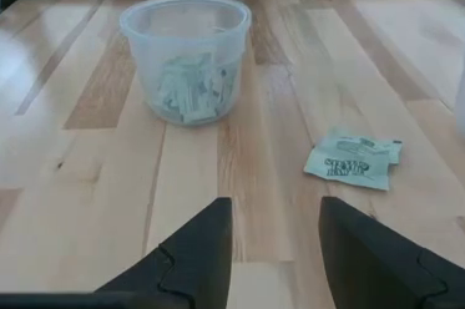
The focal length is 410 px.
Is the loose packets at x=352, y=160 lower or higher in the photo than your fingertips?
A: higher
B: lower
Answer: A
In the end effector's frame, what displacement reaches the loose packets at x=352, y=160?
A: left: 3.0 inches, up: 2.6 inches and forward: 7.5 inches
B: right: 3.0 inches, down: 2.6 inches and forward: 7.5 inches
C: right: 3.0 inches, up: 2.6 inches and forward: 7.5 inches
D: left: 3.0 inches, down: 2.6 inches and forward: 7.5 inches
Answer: B
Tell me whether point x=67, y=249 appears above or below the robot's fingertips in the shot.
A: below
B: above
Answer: A
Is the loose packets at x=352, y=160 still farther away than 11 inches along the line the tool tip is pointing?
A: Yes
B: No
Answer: B
